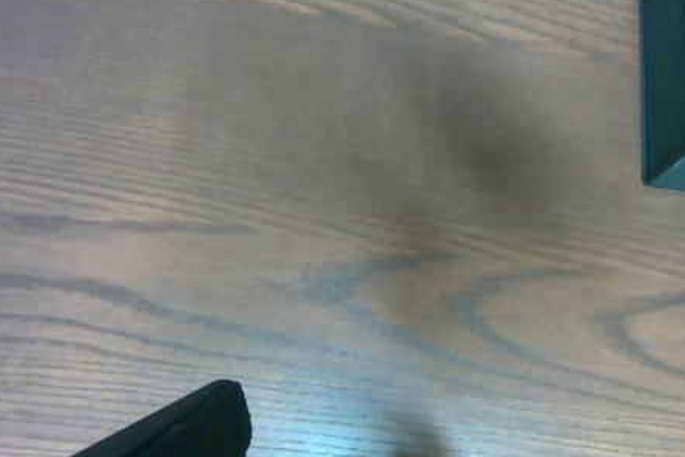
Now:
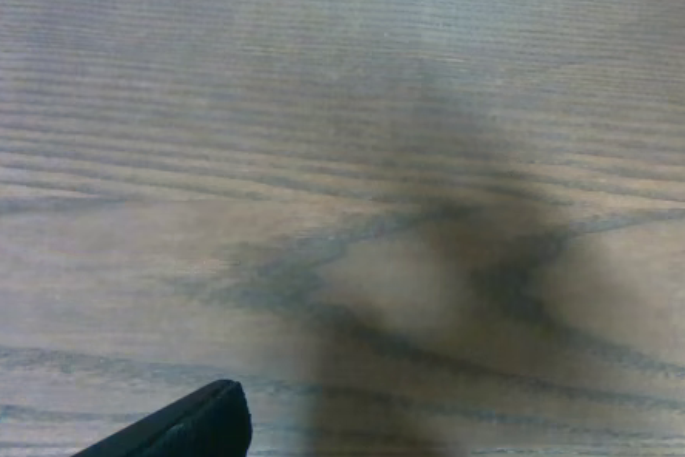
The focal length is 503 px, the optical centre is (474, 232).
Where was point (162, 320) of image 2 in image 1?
[262, 305]
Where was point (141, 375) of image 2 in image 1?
[250, 335]
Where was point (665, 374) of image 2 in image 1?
[544, 367]
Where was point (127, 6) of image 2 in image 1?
[238, 91]
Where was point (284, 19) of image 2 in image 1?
[340, 110]
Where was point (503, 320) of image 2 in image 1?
[456, 326]
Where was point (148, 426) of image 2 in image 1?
on the gripper
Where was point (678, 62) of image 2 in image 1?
[594, 168]
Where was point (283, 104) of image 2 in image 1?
[337, 173]
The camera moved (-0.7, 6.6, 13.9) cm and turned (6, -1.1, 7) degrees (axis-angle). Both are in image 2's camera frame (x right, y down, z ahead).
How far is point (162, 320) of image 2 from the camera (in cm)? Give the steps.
Same point in image 1: (262, 305)
Lens distortion: small
Without the rotation = (262, 305) rotated by (-6, 1.1, -7) degrees = (282, 384)
Disparity in x = 282 - 162 = 120 px
Pixels from centre = 282 - 474 = -192 px
Depth = (focal length × move right - pixels from centre × move ahead) / disparity = (503 × (-0.7) - (-192) × 13.9) / 120 = (-352.1 - (-2668.8)) / 120 = 2316.7 / 120 = 19.3 cm
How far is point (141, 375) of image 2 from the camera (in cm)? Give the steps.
Same point in image 1: (250, 335)
Lens distortion: small
Without the rotation = (250, 335) rotated by (-6, 1.1, -7) degrees = (273, 417)
Disparity in x = 273 - 141 = 132 px
Pixels from centre = 273 - 474 = -201 px
Depth = (focal length × move right - pixels from centre × move ahead) / disparity = (503 × (-0.7) - (-201) × 13.9) / 132 = (-352.1 - (-2793.9)) / 132 = 2441.8 / 132 = 18.5 cm
